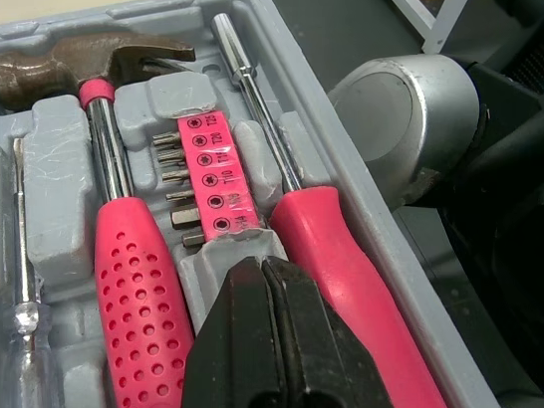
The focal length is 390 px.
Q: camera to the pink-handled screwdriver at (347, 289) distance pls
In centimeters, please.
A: 9.2 cm.
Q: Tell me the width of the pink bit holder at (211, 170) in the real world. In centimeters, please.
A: 1.6 cm.
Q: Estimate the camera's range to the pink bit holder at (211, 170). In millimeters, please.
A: 113 mm.
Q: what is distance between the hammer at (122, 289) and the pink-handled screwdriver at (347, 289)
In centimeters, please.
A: 5.4 cm.
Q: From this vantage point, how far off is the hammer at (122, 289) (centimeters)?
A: 9.6 cm.
